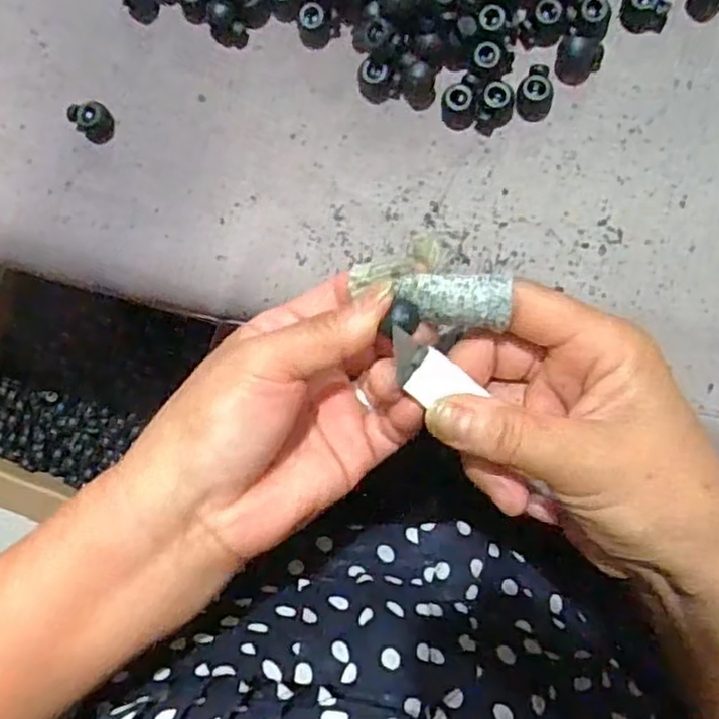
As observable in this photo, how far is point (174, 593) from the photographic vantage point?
0.809 ft

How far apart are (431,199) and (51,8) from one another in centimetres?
21.5

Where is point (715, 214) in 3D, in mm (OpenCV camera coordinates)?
(156, -64, 303)

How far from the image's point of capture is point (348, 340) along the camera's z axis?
0.819ft

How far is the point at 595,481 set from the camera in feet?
0.739

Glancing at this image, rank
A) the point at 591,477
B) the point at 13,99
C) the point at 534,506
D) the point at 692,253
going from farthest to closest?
the point at 13,99 > the point at 692,253 > the point at 534,506 > the point at 591,477

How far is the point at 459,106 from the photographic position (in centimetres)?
30.5

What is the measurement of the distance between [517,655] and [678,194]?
212 mm

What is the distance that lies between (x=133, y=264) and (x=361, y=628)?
19.6 cm

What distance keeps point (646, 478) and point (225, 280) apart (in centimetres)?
20.1

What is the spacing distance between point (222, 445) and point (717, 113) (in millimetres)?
258

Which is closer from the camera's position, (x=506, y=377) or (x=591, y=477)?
(x=591, y=477)

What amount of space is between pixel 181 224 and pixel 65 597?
0.566 feet

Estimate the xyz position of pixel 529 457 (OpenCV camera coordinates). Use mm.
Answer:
(57, 33, 232)

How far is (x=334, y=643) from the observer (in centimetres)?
28.1

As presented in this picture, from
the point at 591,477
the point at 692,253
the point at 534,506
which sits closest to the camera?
the point at 591,477

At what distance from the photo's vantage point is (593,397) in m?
0.244

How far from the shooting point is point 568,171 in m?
0.309

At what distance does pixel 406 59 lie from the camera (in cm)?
30.6

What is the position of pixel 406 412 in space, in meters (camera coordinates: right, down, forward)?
(0.017, 0.019, 0.253)

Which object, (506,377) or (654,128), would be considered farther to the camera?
(654,128)

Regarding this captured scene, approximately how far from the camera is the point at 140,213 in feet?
1.080

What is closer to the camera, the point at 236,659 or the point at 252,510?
the point at 252,510
